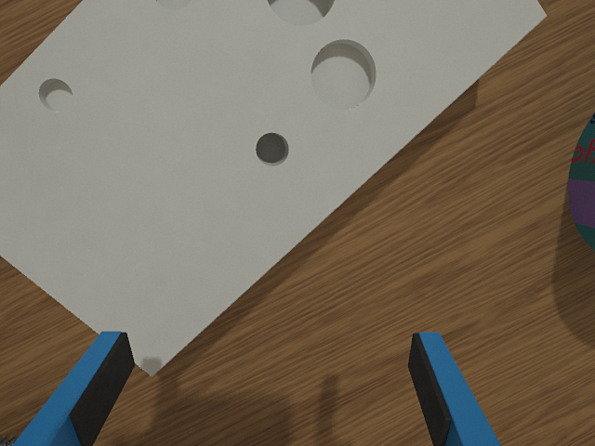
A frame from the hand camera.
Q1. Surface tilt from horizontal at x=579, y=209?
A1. 89 degrees

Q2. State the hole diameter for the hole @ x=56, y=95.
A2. 1.1 centimeters

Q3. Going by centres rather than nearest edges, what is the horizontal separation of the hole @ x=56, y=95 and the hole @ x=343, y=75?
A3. 10.2 centimeters

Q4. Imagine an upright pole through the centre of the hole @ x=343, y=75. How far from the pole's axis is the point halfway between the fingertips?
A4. 8.6 centimeters

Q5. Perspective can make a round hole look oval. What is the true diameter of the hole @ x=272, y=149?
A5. 1.3 centimeters

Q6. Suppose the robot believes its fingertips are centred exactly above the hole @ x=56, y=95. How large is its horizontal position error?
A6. 10.2 centimeters

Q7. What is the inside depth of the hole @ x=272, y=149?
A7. 1.9 centimeters

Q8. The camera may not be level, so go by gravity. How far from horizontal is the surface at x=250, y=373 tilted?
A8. 0 degrees

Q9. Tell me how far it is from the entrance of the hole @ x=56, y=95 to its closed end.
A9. 0.4 centimeters

